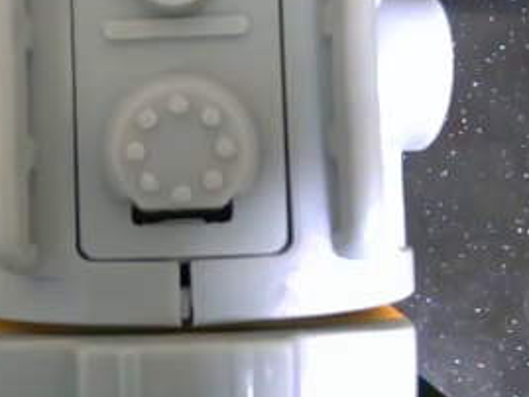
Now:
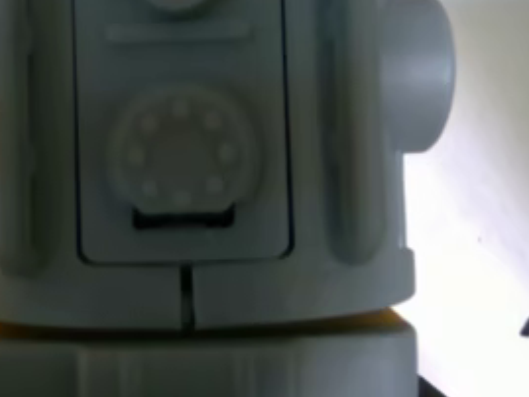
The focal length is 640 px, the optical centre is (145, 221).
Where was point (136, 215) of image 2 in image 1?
moved
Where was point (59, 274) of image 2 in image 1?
moved
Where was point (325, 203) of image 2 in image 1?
moved
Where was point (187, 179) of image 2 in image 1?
moved
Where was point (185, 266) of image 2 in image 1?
moved
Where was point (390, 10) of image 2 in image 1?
moved
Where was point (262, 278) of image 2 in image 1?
moved
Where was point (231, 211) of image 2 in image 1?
moved
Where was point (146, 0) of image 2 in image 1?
moved
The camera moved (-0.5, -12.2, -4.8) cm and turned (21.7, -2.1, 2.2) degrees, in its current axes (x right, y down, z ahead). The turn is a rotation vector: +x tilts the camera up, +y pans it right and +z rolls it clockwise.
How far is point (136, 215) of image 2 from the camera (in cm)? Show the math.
Match in image 1: it moved, so can't triangulate
Depth ≈ 6.3 cm
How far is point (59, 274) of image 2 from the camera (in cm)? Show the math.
Match in image 1: it moved, so can't triangulate
Depth ≈ 6.3 cm
